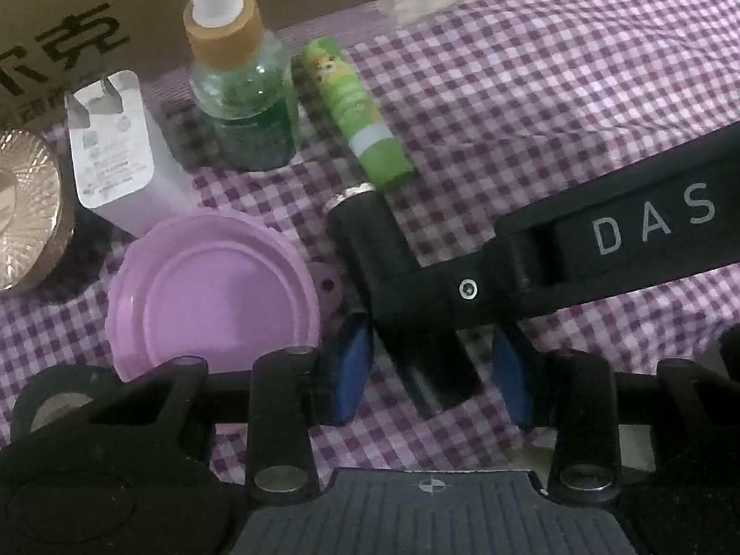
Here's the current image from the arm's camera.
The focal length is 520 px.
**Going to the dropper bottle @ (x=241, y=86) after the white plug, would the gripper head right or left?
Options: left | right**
right

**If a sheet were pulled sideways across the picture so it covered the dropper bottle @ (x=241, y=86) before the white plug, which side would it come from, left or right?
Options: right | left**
right

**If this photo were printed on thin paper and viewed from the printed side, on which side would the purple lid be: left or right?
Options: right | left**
left

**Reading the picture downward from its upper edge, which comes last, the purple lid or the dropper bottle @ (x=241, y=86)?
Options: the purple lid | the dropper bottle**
the purple lid

